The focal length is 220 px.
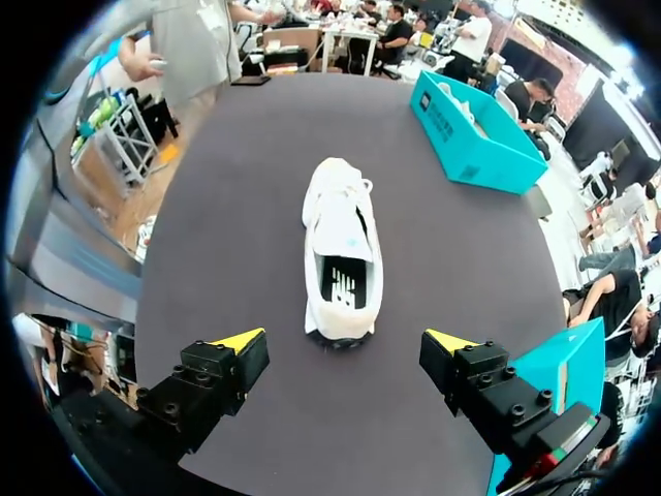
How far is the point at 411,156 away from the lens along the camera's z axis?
1.495 ft

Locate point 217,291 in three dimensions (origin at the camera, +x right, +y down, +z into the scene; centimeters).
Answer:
(-19.6, 5.8, 28.8)

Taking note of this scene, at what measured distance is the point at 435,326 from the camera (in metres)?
0.306

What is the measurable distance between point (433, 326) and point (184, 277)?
41.0 centimetres

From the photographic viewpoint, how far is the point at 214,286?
29.0 cm

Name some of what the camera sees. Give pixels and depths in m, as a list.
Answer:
- sneaker (341,243): 0.238 m

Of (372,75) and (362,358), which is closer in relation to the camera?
(362,358)

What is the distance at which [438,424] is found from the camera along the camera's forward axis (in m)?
0.239

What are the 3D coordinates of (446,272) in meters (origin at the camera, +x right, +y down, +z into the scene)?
(0.174, 0.031, 0.346)

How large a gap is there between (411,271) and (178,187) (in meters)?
0.503

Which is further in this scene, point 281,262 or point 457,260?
point 457,260

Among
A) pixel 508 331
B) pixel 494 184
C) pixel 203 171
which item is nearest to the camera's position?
pixel 508 331

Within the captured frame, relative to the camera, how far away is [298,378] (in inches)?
10.08

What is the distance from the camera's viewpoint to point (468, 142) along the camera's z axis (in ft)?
1.149

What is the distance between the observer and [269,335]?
275 mm

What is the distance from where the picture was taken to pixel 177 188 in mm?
354

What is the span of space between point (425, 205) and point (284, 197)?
266mm

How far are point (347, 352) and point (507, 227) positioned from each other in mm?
454
